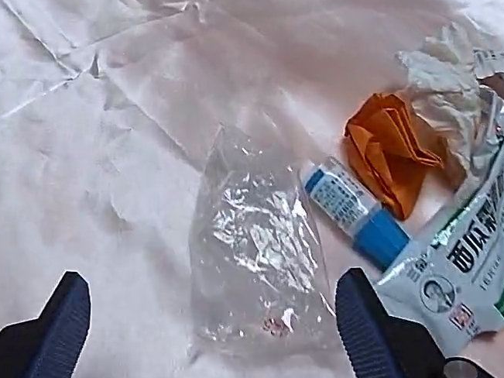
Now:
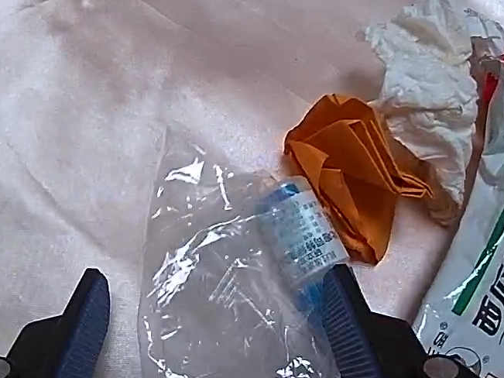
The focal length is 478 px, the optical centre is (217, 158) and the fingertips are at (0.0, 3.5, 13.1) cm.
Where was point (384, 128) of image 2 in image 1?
[411, 113]
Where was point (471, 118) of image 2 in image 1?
[472, 103]
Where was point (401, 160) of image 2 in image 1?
[423, 138]
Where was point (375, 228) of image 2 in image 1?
[405, 191]
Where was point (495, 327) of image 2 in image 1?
[468, 267]
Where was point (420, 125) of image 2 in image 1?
[433, 104]
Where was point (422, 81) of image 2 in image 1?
[433, 74]
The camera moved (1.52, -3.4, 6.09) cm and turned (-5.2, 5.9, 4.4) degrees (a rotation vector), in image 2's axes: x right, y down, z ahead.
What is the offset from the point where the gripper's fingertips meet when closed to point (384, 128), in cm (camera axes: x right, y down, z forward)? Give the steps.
Match in image 1: (411, 113)
Lens distortion: too large to triangulate
Depth by eye ~ 12.9 cm
Right of the camera ~ 4.7 cm
Down from the camera ~ -0.8 cm
From the fingertips = (right, down, depth) - fingertips = (4.7, -0.8, 12.9) - (0.0, 3.5, 13.1) = (4.7, -4.3, -0.2) cm
Would the fingertips close on that exact spot? no
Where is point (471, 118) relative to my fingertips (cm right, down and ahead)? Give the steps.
Match in image 1: (472, 103)
Lens distortion: too large to triangulate
Depth by eye ~ 13.2 cm
Right of the camera ~ 7.8 cm
Down from the camera ~ -1.2 cm
From the fingertips = (right, down, depth) - fingertips = (7.8, -1.2, 13.2) - (0.0, 3.5, 13.1) = (7.8, -4.7, 0.1) cm
Would the fingertips close on that exact spot? no
